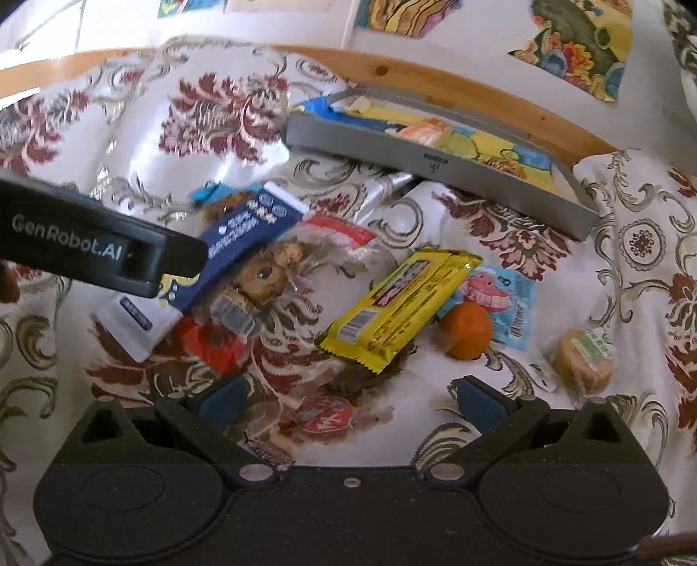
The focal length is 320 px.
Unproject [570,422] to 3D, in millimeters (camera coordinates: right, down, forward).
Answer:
(57, 32, 67)

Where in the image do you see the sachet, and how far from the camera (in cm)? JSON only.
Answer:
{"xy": [235, 243], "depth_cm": 20.6}

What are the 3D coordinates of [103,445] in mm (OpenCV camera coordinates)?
(-55, 32, 51)

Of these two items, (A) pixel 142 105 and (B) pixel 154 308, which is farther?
(A) pixel 142 105

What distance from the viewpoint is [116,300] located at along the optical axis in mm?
156

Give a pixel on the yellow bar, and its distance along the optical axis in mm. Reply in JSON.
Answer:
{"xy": [399, 302], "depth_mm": 190}

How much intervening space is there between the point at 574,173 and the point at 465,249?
285 mm

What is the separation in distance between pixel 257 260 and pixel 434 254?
4.71 inches

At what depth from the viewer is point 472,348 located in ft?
0.630

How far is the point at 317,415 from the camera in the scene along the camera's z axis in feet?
0.454

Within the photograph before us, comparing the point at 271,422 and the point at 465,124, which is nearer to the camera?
the point at 271,422

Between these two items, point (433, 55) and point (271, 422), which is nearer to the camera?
point (271, 422)

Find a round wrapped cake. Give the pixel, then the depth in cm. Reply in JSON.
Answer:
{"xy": [582, 358], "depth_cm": 17.8}

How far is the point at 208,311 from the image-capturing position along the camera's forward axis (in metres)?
0.179

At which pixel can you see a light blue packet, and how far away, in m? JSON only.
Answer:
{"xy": [507, 300], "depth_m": 0.227}

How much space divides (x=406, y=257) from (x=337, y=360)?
10.4 centimetres

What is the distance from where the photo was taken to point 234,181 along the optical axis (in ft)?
0.939

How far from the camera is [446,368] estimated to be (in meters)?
0.182

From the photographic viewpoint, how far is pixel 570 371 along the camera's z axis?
0.590 feet

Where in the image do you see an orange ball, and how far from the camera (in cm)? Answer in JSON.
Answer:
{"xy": [468, 325], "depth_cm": 19.4}

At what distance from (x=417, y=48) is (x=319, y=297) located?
534mm

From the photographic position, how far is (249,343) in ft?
0.558

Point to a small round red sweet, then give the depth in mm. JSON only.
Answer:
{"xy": [324, 415], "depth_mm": 138}
